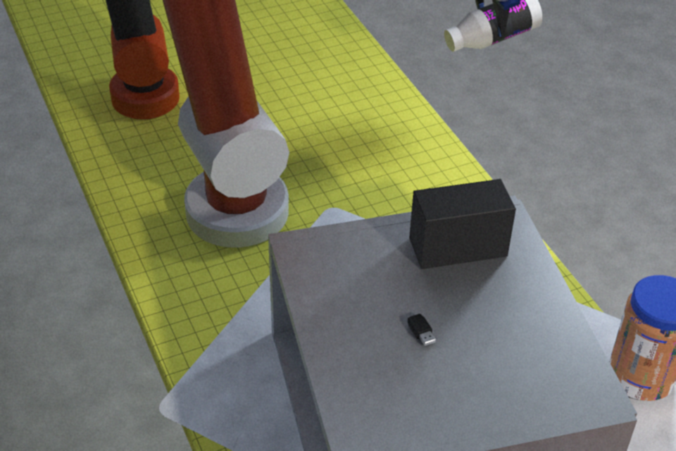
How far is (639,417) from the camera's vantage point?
3.990 feet

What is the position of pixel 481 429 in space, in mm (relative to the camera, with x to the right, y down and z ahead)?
(131, 187, 1003)

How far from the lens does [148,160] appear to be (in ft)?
4.996

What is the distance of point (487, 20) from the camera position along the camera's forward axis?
4.632 ft

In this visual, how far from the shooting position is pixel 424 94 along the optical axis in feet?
10.367

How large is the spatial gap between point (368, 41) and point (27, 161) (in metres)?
1.463

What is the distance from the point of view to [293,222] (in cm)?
143.6

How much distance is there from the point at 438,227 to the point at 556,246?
1.659m

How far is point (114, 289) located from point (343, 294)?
155.4 centimetres

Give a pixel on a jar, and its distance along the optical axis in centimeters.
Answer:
[648, 340], 116.3 centimeters

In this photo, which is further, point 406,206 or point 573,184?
point 573,184

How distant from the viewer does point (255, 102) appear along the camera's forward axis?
1308 millimetres

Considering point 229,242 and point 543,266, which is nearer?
point 543,266

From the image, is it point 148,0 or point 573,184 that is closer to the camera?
point 148,0

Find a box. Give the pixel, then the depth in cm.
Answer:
(461, 223), 111.6 cm

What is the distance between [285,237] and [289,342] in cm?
14.9

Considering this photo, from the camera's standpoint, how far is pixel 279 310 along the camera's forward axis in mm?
1251

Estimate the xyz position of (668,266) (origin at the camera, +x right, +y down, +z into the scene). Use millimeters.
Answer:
(806, 100, 2667)

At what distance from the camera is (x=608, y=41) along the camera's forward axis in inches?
132.85
